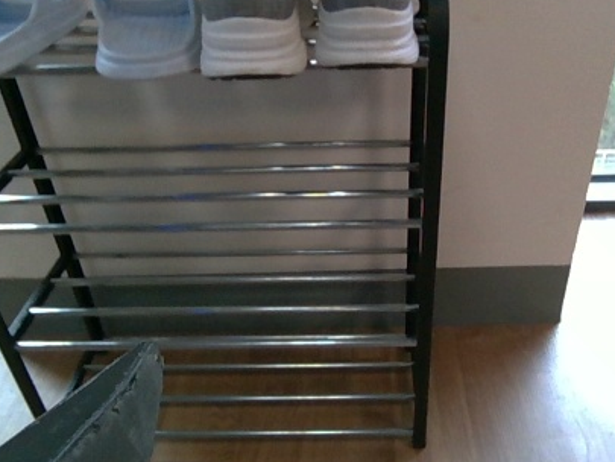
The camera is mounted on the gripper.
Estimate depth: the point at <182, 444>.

Approximately 82.7 cm.

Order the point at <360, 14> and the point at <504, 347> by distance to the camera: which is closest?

The point at <360, 14>.

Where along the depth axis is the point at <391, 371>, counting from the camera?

Approximately 89.1 cm.

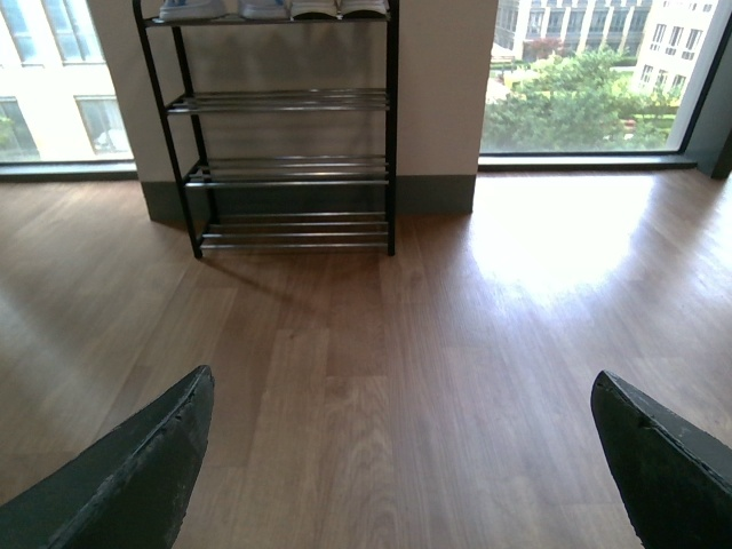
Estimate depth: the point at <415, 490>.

Approximately 62.3 cm.

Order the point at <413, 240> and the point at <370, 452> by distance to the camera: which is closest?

The point at <370, 452>.

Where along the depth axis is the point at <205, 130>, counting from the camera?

Approximately 115.3 cm.

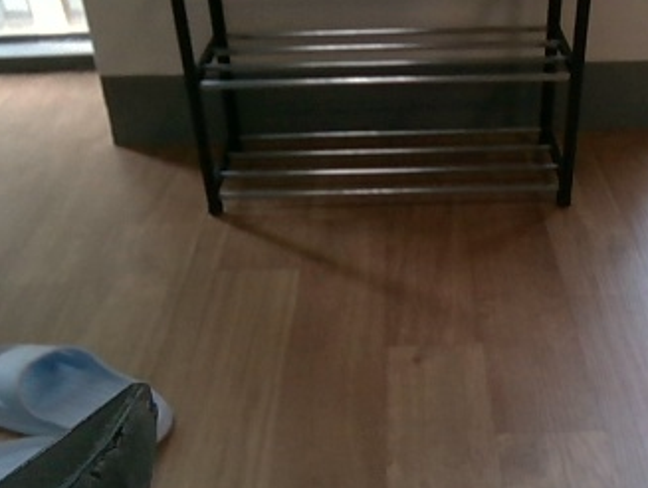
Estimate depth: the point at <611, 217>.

Approximately 105.5 cm.

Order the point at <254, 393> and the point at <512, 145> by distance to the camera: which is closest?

The point at <254, 393>.

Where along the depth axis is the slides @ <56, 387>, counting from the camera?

Approximately 84.5 cm.

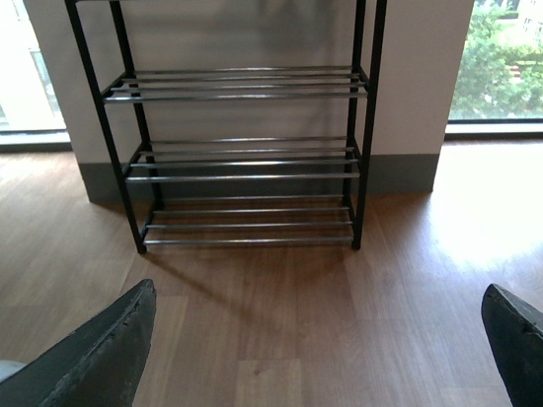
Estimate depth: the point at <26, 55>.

Approximately 128.4 cm.

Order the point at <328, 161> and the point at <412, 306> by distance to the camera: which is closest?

The point at <412, 306>.

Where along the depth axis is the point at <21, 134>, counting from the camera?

Approximately 140.1 cm.

